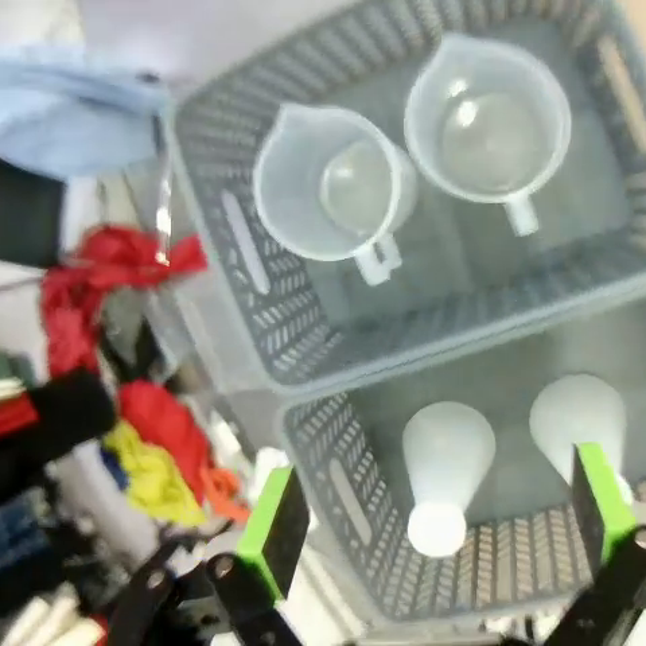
Please check if the translucent white conical flask at (x=448, y=440)'s width goes beyond 9cm.
A: No
B: Yes
=> A
